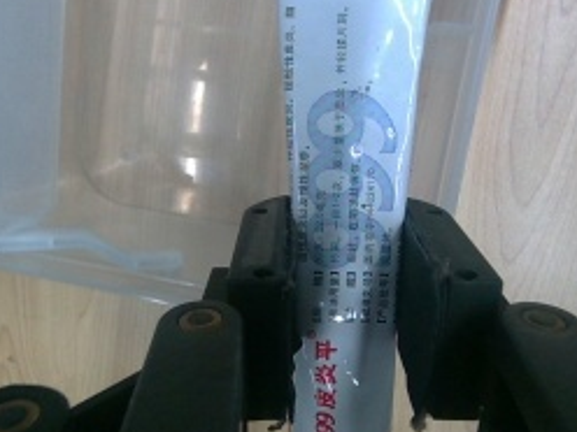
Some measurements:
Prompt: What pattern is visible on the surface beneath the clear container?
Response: The surface has a light brown wood-grain pattern.

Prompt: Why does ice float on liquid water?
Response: Ice floats because it is less dense than liquid water.

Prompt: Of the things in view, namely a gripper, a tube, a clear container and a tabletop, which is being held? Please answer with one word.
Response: Tube

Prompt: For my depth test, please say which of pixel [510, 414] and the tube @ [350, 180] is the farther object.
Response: the tube @ [350, 180]

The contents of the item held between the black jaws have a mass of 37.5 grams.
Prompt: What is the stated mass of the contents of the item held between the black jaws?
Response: 37.5 grams

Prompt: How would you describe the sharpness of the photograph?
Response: The photograph is somewhat soft and lacks fine detail.

